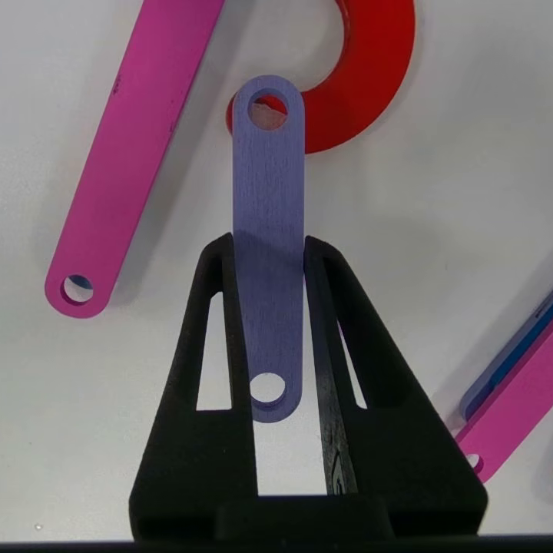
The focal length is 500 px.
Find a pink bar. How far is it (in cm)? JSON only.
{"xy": [112, 227], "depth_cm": 14.9}
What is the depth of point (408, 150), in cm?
15.7
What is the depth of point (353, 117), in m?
0.148
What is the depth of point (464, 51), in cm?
15.1
